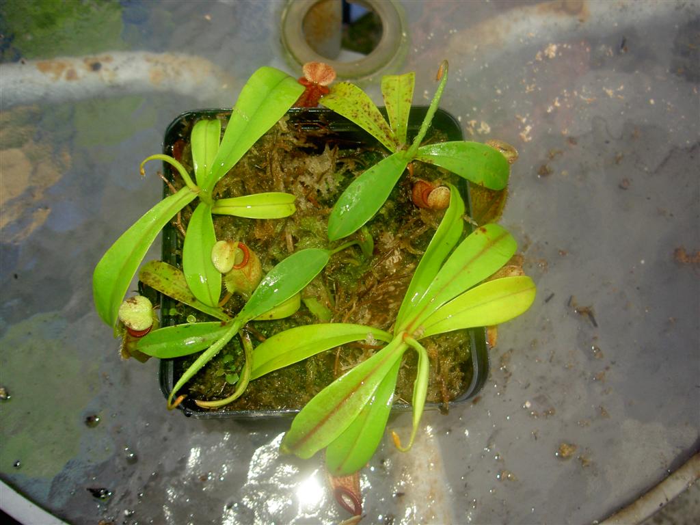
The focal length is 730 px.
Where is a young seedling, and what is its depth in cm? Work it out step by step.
Position in the image: (416, 320)
Edges: (282, 450), (508, 234)
Apparent size = √((508 - 282)² + (450 - 234)²) = 313 px
Physical size ≈ 9.0 cm
Depth = focal length × physical size / apparent size = 730 × 9.0 / 313 = 21.0 cm
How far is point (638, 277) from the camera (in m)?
0.29
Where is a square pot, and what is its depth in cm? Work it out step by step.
Position in the image: (316, 141)
Edges: (288, 412), (333, 113)
Apparent size = √((333 - 288)² + (412 - 113)²) = 302 px
Physical size ≈ 9.8 cm
Depth = focal length × physical size / apparent size = 730 × 9.8 / 302 = 23.7 cm
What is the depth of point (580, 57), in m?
0.30
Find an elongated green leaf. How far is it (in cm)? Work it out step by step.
Position in the image: (434, 254)
Edges: (396, 332), (461, 197)
Apparent size = √((461 - 396)² + (332 - 197)²) = 150 px
Physical size ≈ 4.4 cm
Depth = focal length × physical size / apparent size = 730 × 4.4 / 150 = 21.4 cm
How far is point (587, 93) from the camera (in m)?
0.30
